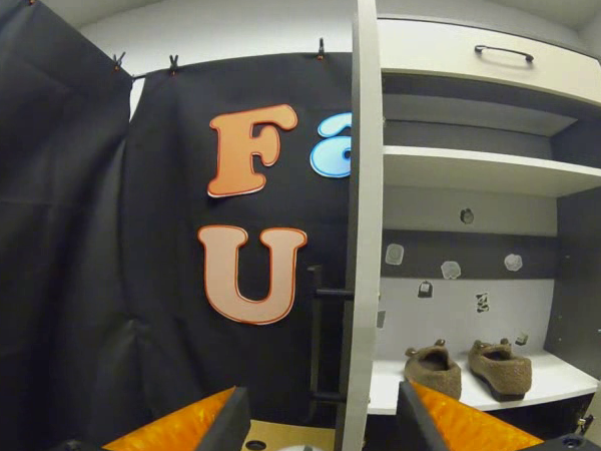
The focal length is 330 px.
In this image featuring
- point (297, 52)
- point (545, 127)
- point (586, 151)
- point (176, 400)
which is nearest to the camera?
point (586, 151)

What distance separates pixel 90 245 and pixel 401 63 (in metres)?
0.882

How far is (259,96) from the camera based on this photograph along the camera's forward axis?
97.1 centimetres

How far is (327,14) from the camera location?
3.353ft

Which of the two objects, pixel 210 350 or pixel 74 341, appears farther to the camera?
pixel 210 350

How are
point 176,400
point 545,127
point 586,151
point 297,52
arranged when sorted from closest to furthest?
1. point 586,151
2. point 545,127
3. point 176,400
4. point 297,52

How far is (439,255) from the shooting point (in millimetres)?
684

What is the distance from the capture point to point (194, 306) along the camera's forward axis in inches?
34.95

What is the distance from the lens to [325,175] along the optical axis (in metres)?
0.856

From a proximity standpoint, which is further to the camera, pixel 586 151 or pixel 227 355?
pixel 227 355

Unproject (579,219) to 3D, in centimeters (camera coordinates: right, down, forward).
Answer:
(62.3, -2.7, 51.8)

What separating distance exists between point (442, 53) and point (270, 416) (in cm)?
113.4

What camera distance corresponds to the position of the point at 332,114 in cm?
90.9

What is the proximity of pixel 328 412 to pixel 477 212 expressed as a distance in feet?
2.435

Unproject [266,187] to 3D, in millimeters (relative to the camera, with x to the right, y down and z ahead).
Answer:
(-94, -119, 884)

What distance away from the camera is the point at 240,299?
2.813 ft

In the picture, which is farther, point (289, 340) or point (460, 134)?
point (289, 340)

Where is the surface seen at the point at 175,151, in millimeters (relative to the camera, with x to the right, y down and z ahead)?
(-410, -277, 972)

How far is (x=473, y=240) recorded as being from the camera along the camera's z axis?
67.0 centimetres

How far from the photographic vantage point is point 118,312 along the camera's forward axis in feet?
2.531

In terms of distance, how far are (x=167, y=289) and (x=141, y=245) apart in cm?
16.9

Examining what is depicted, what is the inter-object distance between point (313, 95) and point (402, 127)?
14.51 inches

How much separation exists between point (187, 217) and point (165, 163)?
0.735 feet
